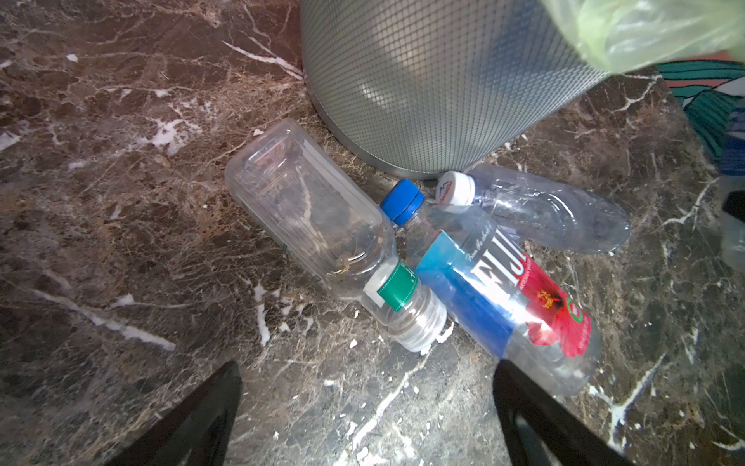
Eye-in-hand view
(1) Which way, left or right, should you tell someone standing behind the camera and facing the same way to turn so the blue-labelled bottle at (508,305) is straight ahead?
Solution: Right
(2) The blue-labelled bottle at (508,305) would linger in the frame longest under a pan in which direction, left or right?
Solution: Right
(3) Cutting away the image from the top down, is the white cap at (456,186) gone before the blue-labelled bottle at (508,305)?
Solution: Yes
